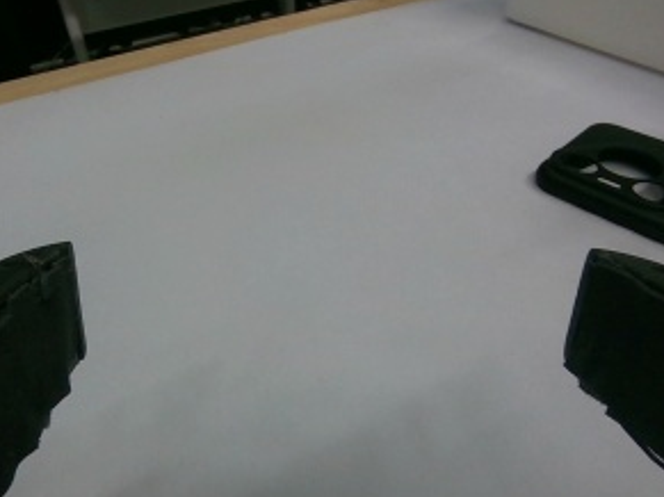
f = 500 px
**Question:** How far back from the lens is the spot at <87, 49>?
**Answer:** Its depth is about 148.9 centimeters.

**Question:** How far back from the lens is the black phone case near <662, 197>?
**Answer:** Its depth is about 25.3 centimeters.

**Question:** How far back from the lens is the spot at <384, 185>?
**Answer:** Its depth is about 26.9 centimeters.

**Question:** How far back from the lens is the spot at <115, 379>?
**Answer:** Its depth is about 17.4 centimeters.

